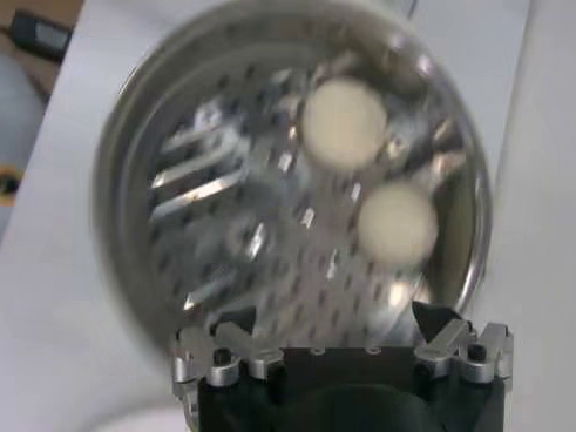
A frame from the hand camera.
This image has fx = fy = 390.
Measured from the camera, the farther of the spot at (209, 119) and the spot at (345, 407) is the spot at (209, 119).
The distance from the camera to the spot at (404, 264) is 0.340 m.
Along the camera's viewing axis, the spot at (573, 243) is 0.536 m out.
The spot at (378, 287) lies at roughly 0.346 m from the camera.
